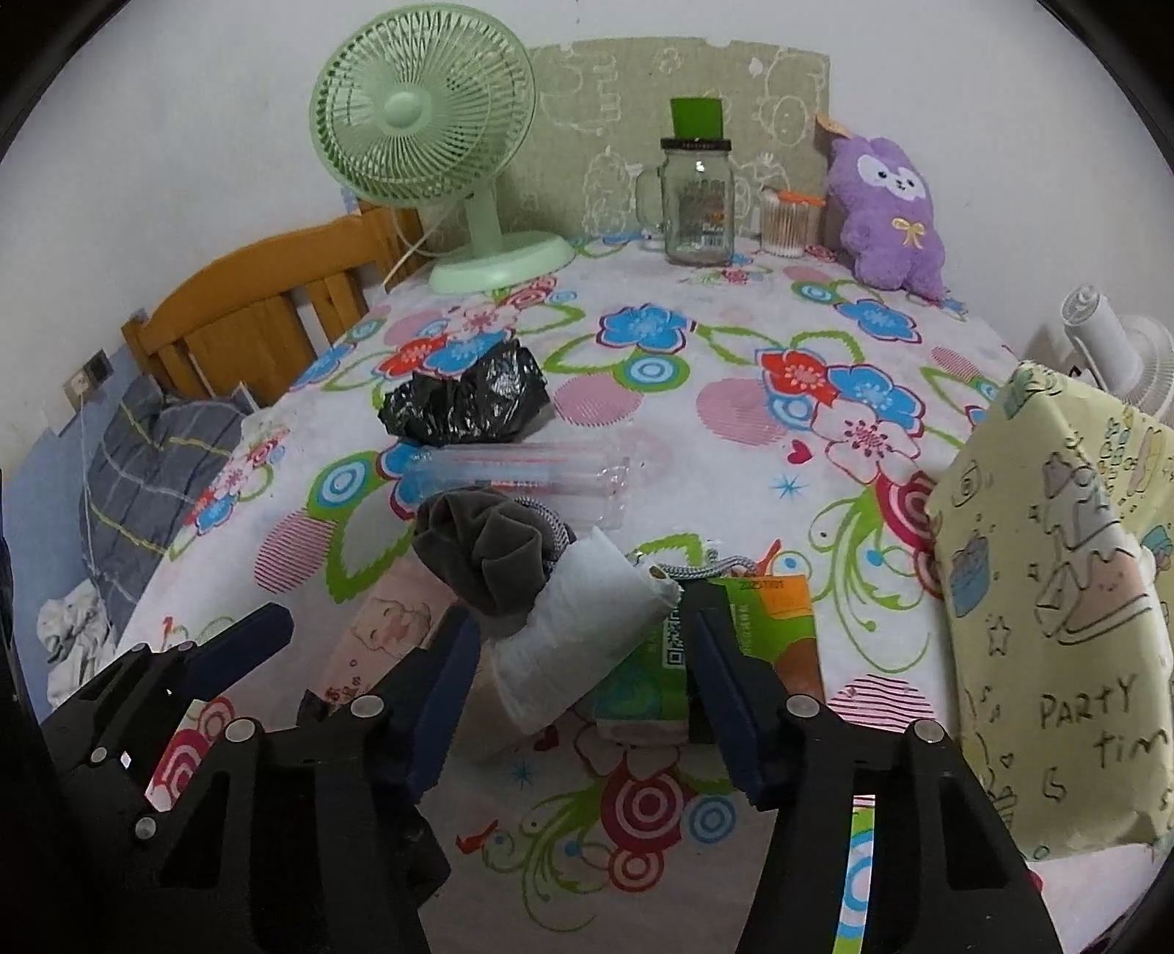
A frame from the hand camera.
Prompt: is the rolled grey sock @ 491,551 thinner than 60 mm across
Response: Yes

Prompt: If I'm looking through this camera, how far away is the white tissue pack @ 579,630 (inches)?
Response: 4.9 in

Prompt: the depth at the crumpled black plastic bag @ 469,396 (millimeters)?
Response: 236 mm

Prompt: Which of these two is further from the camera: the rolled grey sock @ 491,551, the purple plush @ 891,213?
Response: The purple plush

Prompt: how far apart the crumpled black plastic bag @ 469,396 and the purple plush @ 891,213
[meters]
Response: 0.470 m

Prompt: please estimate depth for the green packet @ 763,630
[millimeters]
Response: 134 mm

